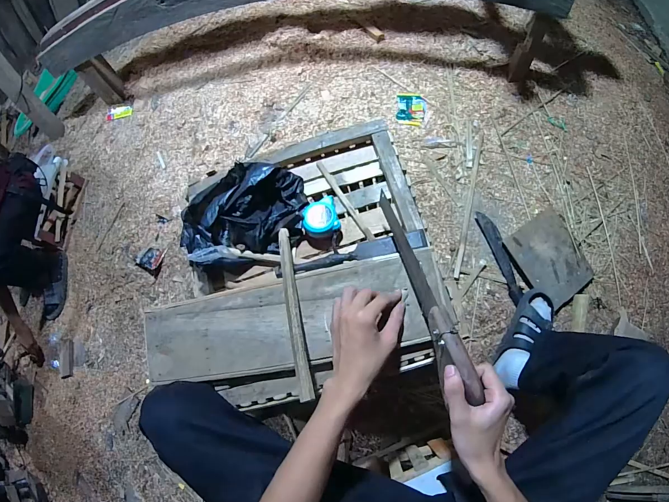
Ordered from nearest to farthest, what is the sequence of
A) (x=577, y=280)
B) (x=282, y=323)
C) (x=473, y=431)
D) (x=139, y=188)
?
(x=473, y=431), (x=282, y=323), (x=577, y=280), (x=139, y=188)

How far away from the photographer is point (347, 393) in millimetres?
386

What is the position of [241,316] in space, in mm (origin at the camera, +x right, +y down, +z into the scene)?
(-144, 96, 507)

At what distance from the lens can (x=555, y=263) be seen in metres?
0.800

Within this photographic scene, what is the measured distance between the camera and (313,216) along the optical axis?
0.532 metres

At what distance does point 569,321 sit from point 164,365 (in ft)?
3.155

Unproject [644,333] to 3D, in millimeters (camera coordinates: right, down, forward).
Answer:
(925, 238, 700)

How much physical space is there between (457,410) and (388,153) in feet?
1.369

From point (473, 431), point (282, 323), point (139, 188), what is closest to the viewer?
point (473, 431)

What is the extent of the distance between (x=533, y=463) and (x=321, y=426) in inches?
13.02

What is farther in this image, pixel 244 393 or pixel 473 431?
pixel 244 393

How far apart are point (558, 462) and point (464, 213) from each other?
711 millimetres

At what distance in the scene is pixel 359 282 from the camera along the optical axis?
1.604 ft

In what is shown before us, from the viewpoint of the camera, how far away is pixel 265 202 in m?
0.562

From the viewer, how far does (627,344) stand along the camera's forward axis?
0.351 metres

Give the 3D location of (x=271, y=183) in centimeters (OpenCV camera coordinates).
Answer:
(-10.6, -11.0, 55.5)

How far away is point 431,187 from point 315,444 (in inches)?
31.48

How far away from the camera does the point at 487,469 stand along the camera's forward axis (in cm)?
29.5

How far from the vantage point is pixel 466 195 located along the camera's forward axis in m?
0.937

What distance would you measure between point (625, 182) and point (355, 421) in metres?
1.192

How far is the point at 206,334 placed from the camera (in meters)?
0.504

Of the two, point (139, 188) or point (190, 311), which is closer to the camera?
point (190, 311)
